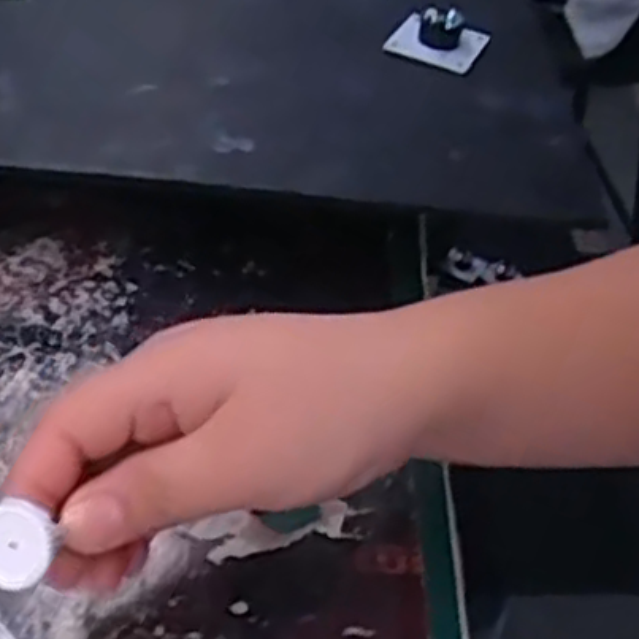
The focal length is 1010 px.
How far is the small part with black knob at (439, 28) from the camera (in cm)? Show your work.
Opposite edges: (399, 25), (483, 52)
True size ≈ 4.3 cm
Size in pixels = √((483 - 399)² + (52 - 25)²) = 88 px
Distance from the camera = focal length · true size / size in pixels = 1010 · 4.3 / 88 = 49.4 cm
